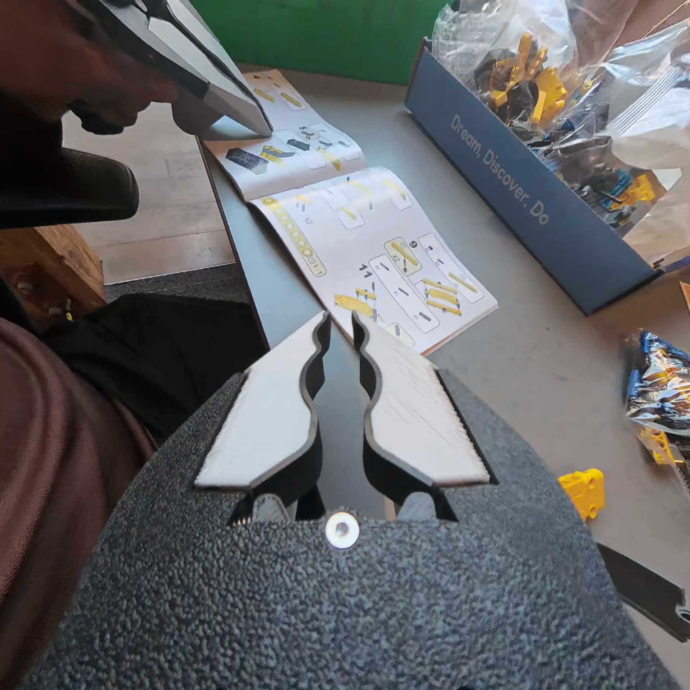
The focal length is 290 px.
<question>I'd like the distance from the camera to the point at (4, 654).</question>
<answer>11 centimeters</answer>
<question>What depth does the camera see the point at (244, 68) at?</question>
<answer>33 centimeters</answer>
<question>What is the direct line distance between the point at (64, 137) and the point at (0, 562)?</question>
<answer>172 centimeters</answer>
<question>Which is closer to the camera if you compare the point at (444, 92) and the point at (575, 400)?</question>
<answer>The point at (575, 400)</answer>
